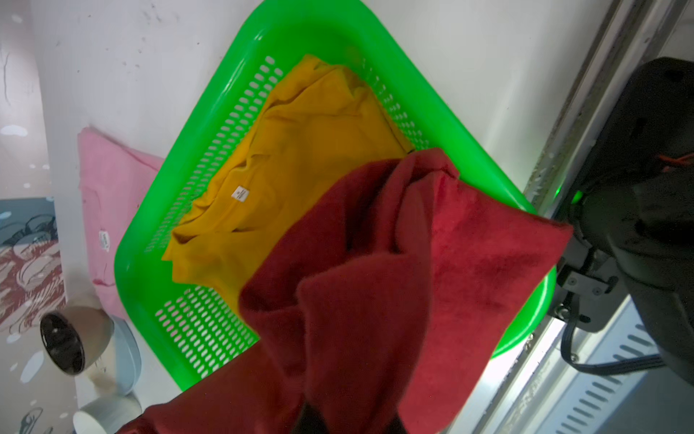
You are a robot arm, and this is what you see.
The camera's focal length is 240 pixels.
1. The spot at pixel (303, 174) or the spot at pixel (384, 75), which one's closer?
the spot at pixel (384, 75)
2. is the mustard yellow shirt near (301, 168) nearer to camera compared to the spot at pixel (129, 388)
yes
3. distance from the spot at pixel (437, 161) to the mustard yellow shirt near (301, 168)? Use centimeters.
14.6 centimetres
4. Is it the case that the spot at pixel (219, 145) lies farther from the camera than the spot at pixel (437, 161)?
yes
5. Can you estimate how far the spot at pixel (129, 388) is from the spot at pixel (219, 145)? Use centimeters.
57.7 centimetres
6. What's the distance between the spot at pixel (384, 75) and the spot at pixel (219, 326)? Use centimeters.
31.8 centimetres
